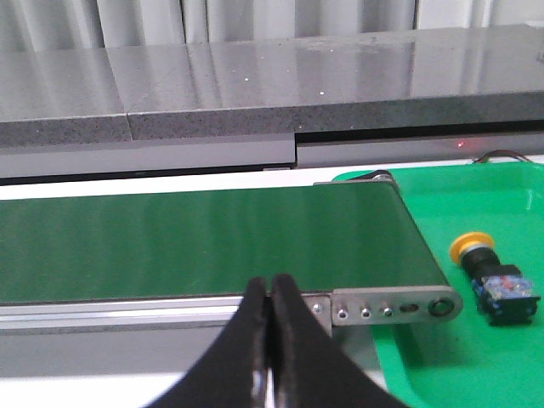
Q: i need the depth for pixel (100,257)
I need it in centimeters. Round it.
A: Depth: 32 centimeters.
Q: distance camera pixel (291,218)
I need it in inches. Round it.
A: Pixel (291,218) sits about 14 inches away.
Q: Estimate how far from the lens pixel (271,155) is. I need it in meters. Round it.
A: Approximately 0.60 meters.
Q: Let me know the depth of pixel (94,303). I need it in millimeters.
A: About 276 millimeters.
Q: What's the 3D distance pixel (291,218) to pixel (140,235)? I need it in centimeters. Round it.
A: It comes to 12 centimeters.
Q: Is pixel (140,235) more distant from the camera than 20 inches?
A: no
